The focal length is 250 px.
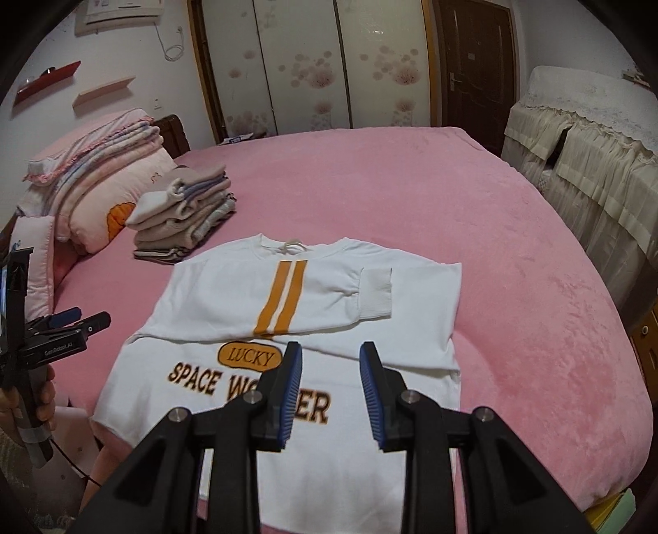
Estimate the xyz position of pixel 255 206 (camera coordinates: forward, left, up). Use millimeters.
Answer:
(640, 204, 209)

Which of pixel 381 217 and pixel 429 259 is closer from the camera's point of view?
pixel 429 259

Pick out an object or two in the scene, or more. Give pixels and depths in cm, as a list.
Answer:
- pink bed (514, 263): 35.0 cm

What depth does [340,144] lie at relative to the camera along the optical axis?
1023 mm

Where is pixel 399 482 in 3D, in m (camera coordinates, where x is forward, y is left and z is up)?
(0.178, -0.066, -0.190)

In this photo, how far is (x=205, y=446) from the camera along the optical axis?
6.1 centimetres

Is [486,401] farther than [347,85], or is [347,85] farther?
[347,85]

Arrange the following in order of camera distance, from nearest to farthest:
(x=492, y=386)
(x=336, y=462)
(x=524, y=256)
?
(x=336, y=462)
(x=492, y=386)
(x=524, y=256)

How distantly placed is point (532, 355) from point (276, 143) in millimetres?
1487

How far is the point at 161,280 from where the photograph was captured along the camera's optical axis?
1.537ft

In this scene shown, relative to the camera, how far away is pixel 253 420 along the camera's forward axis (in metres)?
0.07

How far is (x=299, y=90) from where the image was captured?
1.72 metres

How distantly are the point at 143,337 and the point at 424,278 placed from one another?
1.564 ft

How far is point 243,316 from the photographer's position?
34.1 centimetres

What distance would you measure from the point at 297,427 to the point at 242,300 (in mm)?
211

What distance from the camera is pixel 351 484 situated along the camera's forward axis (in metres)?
0.18

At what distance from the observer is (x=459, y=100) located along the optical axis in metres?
1.87

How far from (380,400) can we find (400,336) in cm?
22.7
